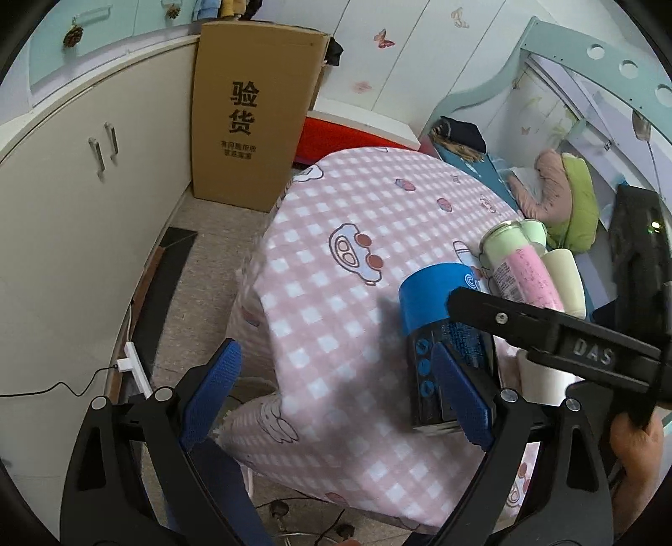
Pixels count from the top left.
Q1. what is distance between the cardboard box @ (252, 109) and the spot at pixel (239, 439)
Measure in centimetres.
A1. Just about 96.7 centimetres.

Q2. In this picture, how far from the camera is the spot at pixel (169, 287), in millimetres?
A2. Roughly 826 millimetres.

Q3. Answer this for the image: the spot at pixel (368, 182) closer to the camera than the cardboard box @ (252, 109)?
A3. Yes.

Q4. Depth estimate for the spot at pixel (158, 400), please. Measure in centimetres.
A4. The depth is 6.1 centimetres.

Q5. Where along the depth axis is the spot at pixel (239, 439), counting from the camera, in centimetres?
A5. 25.8 centimetres from the camera.

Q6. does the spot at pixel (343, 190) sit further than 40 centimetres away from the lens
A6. No.

